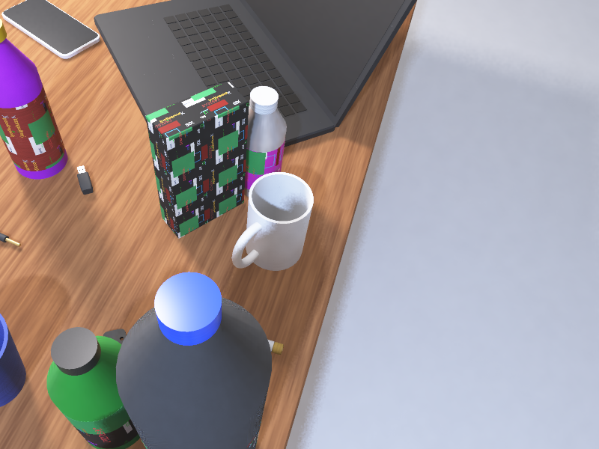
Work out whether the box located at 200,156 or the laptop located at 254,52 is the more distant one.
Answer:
laptop
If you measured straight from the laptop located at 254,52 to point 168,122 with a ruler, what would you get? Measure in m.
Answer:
0.357
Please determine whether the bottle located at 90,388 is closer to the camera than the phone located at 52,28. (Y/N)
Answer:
Y
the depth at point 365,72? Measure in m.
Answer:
0.690
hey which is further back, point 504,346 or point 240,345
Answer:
point 504,346
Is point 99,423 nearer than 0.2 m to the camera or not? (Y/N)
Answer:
N
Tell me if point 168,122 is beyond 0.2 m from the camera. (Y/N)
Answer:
Y
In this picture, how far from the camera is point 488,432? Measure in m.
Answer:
1.204
